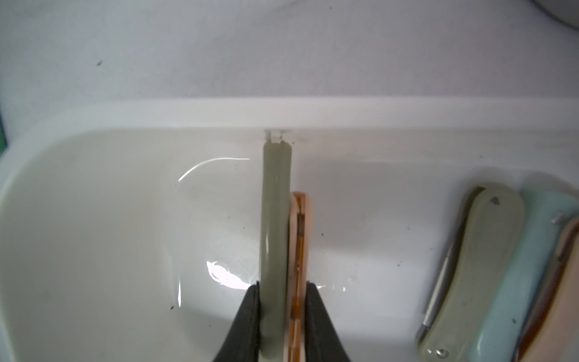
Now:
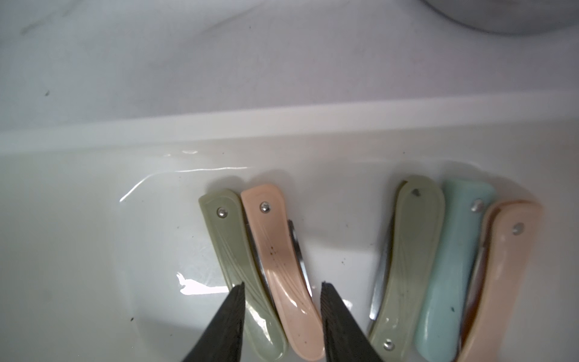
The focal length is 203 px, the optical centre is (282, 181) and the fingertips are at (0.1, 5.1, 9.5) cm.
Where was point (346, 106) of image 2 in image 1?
[424, 102]
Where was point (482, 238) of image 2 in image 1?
[558, 251]
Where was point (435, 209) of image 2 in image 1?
[514, 219]
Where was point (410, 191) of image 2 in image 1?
[489, 198]
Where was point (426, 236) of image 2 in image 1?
[499, 246]
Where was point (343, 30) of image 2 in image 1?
[428, 22]
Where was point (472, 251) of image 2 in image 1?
[544, 264]
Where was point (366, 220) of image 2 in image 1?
[429, 225]
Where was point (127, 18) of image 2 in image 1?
out of view
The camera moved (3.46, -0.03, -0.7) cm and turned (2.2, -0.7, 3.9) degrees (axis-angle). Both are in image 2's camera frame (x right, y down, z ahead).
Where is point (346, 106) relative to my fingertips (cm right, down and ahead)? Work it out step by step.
In image 1: (424, 102)
Lens distortion: small
Corrected for the turn = (424, 102) rotated by (-2.2, 0.7, -3.9) degrees = (420, 101)
Disparity in x = 420 - 346 = 74 px
Pixels from centre = 420 - 282 = 138 px
Depth = (focal length × move right - pixels from centre × move ahead) / disparity = (203 × 3.46 - 138 × (-0.7)) / 74 = (702.38 - (-96.6)) / 74 = 798.98 / 74 = 10.8 cm
Right of the camera ≈ 3.4 cm
Down from the camera ≈ -3.7 cm
Offset = (right, down, depth) - fingertips = (3.4, -3.7, 10.8) - (0.1, 5.1, 9.5) = (3.3, -8.8, 1.3) cm
Between the fingers? no
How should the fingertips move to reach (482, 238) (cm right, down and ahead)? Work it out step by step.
In image 1: (558, 251)
Lens distortion: small
Corrected for the turn = (558, 251) rotated by (-2.2, 0.7, -3.9) degrees = (573, 241)
Disparity in x = 573 - 482 = 91 px
Pixels from centre = 573 - 282 = 291 px
Depth = (focal length × move right - pixels from centre × move ahead) / disparity = (203 × 3.46 - 291 × (-0.7)) / 91 = (702.38 - (-203.7)) / 91 = 906.08 / 91 = 10.0 cm
Right of the camera ≈ 9.8 cm
Down from the camera ≈ 2.6 cm
Offset = (right, down, depth) - fingertips = (9.8, 2.6, 10.0) - (0.1, 5.1, 9.5) = (9.7, -2.5, 0.5) cm
Between the fingers? no
